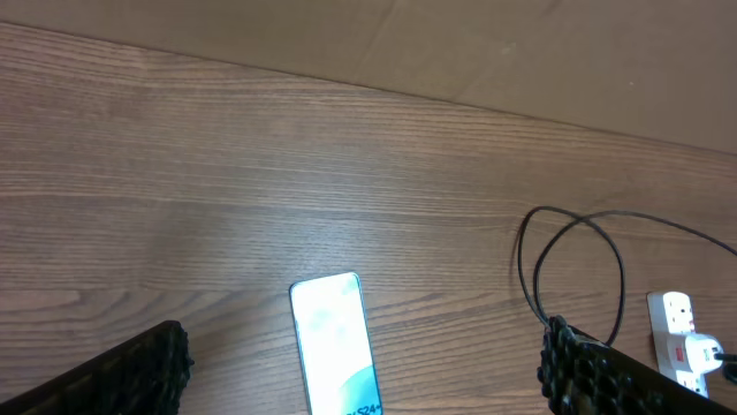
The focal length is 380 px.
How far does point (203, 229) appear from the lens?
383 millimetres

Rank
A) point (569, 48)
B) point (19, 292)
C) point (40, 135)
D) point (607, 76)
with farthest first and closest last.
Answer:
point (607, 76) → point (569, 48) → point (40, 135) → point (19, 292)

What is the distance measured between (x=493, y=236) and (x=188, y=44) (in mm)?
427

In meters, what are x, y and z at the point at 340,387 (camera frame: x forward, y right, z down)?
(0.387, -0.030, 0.187)

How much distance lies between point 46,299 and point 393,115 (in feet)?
1.328

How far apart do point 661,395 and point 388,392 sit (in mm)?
393

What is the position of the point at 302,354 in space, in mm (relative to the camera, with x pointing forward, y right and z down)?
(384, -69, 150)

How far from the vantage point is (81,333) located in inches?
13.11

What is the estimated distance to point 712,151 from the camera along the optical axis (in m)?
0.691

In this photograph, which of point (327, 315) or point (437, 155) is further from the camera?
point (437, 155)

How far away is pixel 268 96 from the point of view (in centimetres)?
43.3

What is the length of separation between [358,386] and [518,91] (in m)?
0.412

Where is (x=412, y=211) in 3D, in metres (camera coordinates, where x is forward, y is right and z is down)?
(0.465, 0.053, 0.004)

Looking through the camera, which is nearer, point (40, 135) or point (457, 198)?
point (40, 135)

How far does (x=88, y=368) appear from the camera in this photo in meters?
0.068

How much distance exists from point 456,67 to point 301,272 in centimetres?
29.6

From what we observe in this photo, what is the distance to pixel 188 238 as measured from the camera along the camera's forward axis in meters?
0.377

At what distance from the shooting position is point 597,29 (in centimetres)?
37.7

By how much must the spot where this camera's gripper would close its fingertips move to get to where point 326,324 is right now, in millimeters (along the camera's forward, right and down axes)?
(299, -44, 89)

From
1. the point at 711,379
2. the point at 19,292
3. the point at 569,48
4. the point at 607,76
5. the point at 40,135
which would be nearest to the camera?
the point at 19,292

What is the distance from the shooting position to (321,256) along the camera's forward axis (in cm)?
41.7

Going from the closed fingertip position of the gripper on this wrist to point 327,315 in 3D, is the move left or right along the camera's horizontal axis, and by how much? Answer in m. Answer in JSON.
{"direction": "left", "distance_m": 0.043}

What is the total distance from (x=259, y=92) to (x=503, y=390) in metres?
0.462

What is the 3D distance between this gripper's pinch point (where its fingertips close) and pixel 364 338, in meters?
0.327

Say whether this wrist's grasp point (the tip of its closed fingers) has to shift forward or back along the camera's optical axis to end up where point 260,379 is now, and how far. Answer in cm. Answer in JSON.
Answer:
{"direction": "forward", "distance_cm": 27.8}

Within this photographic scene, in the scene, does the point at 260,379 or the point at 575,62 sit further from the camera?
the point at 575,62

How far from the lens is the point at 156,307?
0.356m
